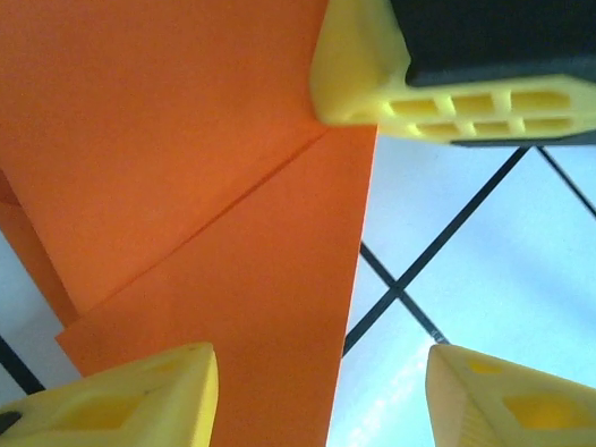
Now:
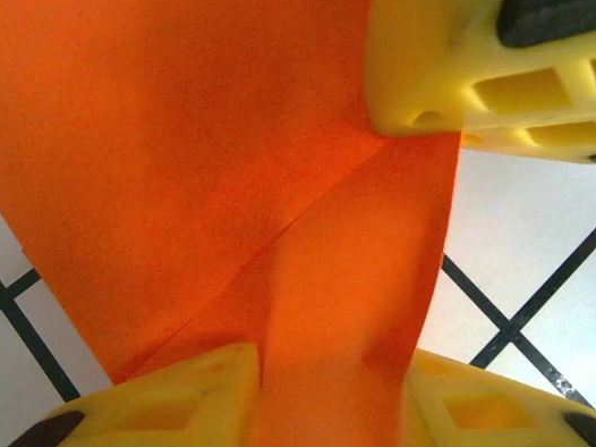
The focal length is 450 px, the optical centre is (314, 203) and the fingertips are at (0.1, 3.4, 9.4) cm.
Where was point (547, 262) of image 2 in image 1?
[427, 235]
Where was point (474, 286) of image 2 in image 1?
[371, 253]
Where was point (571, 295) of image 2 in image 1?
[443, 261]
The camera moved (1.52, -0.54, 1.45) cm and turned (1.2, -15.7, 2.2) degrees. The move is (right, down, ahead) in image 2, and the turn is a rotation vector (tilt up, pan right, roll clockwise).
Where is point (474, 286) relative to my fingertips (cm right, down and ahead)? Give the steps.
Match in image 1: (371, 253)
Lens distortion: small
With the camera's turn undone = (371, 253) rotated by (-1.2, 15.7, -2.2) degrees = (507, 262)
Disparity in x = 507 - 474 = 33 px
Pixels from centre = 507 - 314 = 193 px
Depth = (focal length * move right - pixels from centre * move ahead) / disparity = (450 * 1.52 - 193 * 1.45) / 33 = (684 - 279.85) / 33 = 404.15 / 33 = 12.2 cm
Right of the camera = (x - centre x) * depth / focal length = (474 - 314) * 12.2 / 450 = 4.3 cm
Down from the camera = (y - centre y) * depth / focal length = (286 - 203) * 12.2 / 450 = 2.3 cm
From the fingertips = (right, down, depth) - fingertips = (4.3, 2.3, 12.2) - (0.1, 3.4, 9.4) = (4.2, -1.1, 2.8) cm
Is that point where the fingertips would close? no
